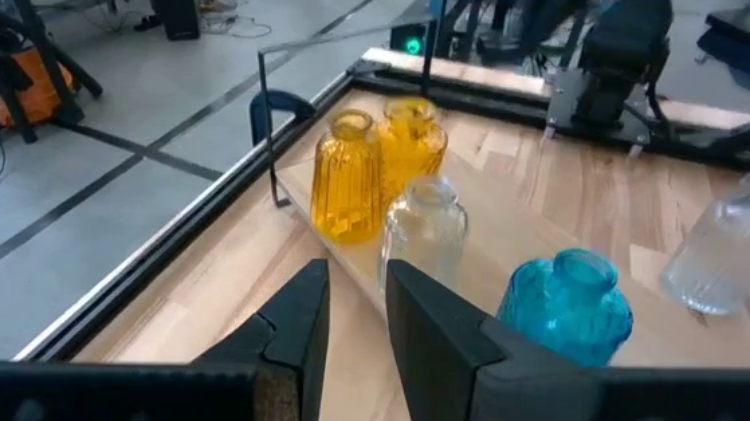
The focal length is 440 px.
<question>Is the teal vase seen at (564, 306)'s pixel column index in the image lower than the amber vase seen at (345, 181)'s?
A. no B. yes</question>
<answer>A</answer>
<question>If this photo were mirrored left to right, would the teal vase seen at (564, 306) end up on the right half?
A. no B. yes</question>
<answer>A</answer>
<question>Suppose the lens is sharp at the distance of the teal vase seen at (564, 306). Is the amber vase seen at (345, 181) blurry from being behind the focus or in front of the focus?
A. behind the focus B. in front of the focus</question>
<answer>A</answer>
